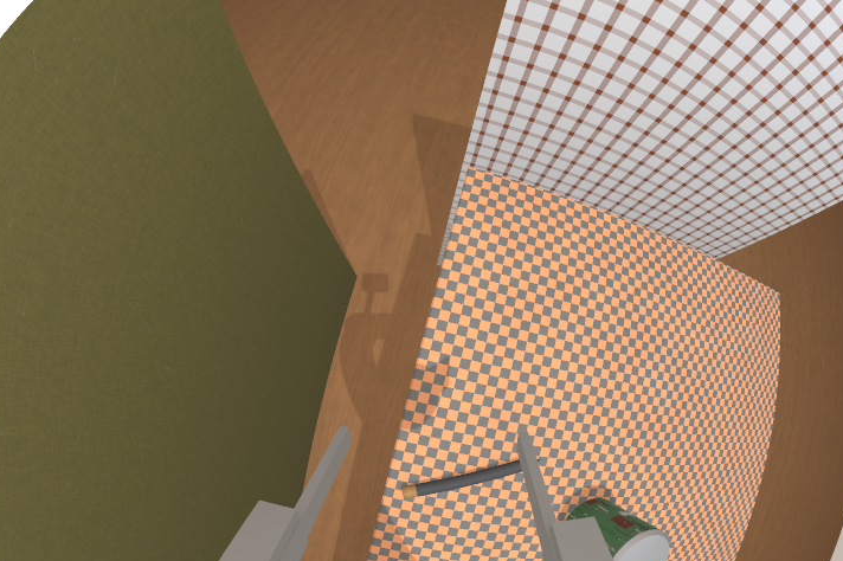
> How much should the claw move across and up or down to aim at the can @ <625, 535>? Use a full sentence.
The alignment correction needed for the can @ <625, 535> in the end effector's frame is 16.2 centimetres right and 16.0 centimetres down.
> How far forward of the tool tip is the marker @ <462, 479>, along the tool axis? Use a full sentence.
Counting only the direction the gripper points, the marker @ <462, 479> is ahead of the jaw tips by 12.6 centimetres.
> Does the marker @ <462, 479> appear on the left or right relative to the tool tip? Use a full sentence.
With respect to the fingers, the marker @ <462, 479> is located on the right.
> Before grasping the spot at <484, 175>, what lateral and vertical alignment move is needed? Use a full sentence.
The sideways and vertical offset from the gripper's axis to the spot at <484, 175> is 4.4 centimetres right and 15.8 centimetres up.
